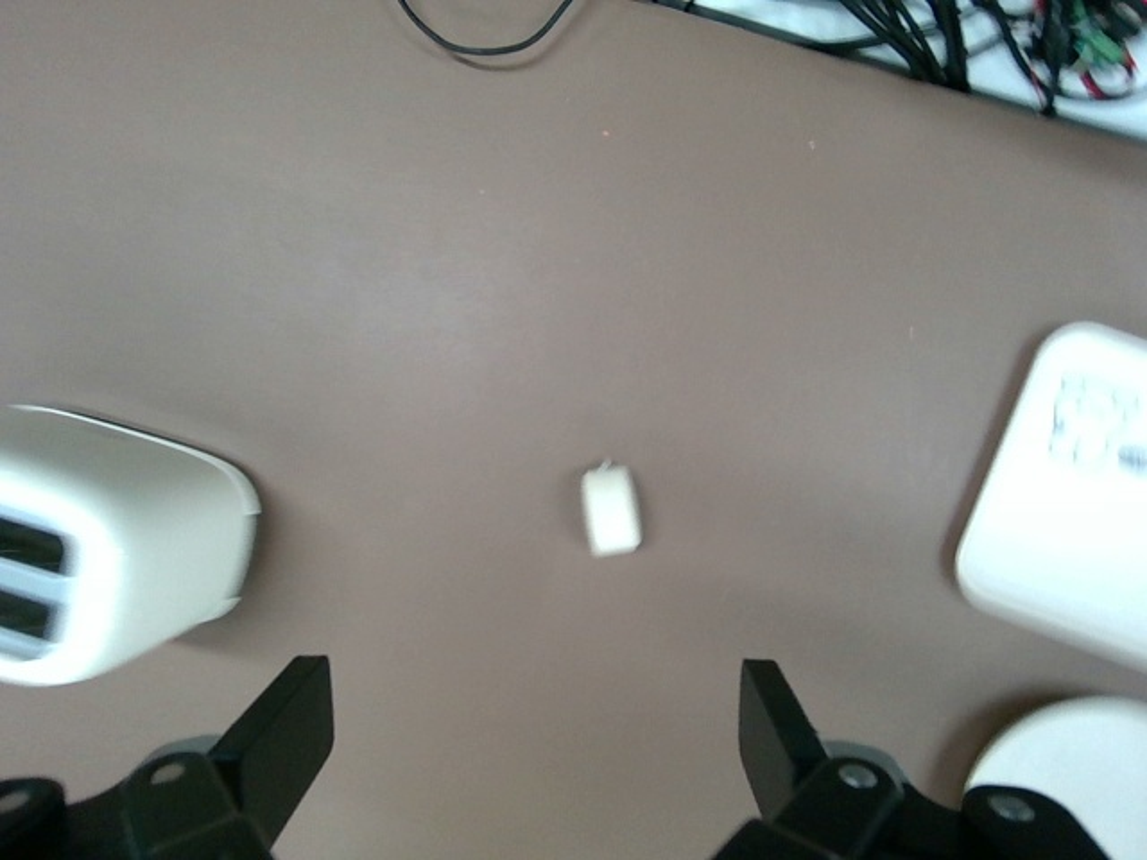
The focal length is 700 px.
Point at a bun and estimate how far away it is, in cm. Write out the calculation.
Pixel: (610, 511)
Edge pixels: (604, 462), (617, 555)
Apparent size = sqrt((617 - 604)**2 + (555 - 462)**2) = 94 px
Actual size ~ 7.0 cm
Depth = focal length * actual size / apparent size = 700 * 7.0 / 94 = 52.1 cm
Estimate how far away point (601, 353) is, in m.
0.534
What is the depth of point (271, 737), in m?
0.121
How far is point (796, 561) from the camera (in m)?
0.537
